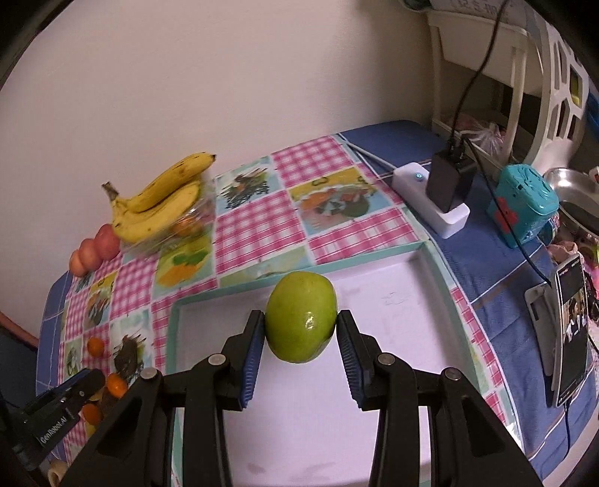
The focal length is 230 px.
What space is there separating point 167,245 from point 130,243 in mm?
66

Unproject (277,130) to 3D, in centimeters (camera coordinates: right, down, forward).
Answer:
(-4.0, -24.1, 38.8)

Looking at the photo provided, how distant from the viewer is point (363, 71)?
321mm

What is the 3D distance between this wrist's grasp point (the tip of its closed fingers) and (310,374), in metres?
0.097

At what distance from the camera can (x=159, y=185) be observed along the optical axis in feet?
0.977

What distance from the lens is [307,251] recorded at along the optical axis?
10.36 inches

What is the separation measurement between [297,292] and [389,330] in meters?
0.134

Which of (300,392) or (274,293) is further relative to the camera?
(300,392)

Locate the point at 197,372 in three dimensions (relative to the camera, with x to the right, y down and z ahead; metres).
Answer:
(-0.035, 0.039, 0.066)

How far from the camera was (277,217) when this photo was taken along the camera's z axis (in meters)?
0.309

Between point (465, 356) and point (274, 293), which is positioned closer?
point (274, 293)

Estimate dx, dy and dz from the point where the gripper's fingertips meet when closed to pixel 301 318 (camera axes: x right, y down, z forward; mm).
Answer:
(0, -8, -25)

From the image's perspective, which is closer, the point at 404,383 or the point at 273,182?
the point at 404,383

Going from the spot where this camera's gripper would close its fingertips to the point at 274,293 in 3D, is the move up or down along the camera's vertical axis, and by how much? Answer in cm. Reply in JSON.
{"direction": "up", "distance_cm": 1.8}

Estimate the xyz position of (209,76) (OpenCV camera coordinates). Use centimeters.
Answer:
(-15.1, -30.6, 27.7)

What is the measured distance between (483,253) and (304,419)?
0.873ft

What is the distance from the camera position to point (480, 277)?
0.644 ft

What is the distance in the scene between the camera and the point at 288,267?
0.259 meters

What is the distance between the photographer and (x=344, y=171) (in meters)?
0.342

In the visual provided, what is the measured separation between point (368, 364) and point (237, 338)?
0.053 m

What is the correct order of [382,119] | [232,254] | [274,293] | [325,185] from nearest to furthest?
[274,293]
[232,254]
[325,185]
[382,119]

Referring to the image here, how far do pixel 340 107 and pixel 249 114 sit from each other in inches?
6.92

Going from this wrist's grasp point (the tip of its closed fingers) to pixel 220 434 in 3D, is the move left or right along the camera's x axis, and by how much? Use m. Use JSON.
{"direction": "left", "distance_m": 0.022}

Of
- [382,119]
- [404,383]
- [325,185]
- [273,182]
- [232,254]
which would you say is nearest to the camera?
[404,383]

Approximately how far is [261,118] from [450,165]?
0.330 meters

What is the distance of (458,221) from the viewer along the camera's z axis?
0.722ft

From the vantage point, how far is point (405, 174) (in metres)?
0.270
